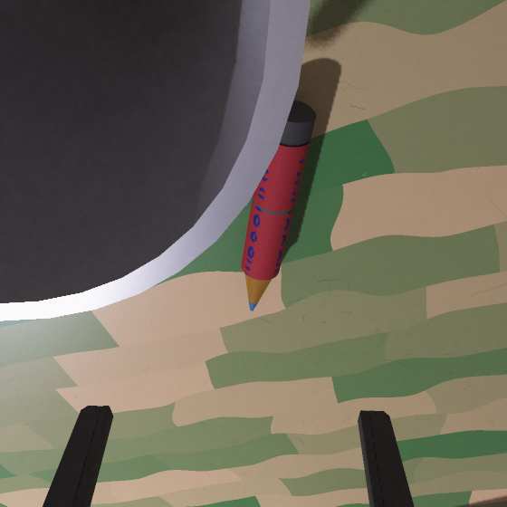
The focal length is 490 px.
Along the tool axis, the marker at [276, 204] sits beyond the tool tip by sixty-seven millimetres.
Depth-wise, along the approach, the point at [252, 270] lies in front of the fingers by sixty-seven millimetres.
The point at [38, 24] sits one hundred three millimetres from the gripper's fingertips.
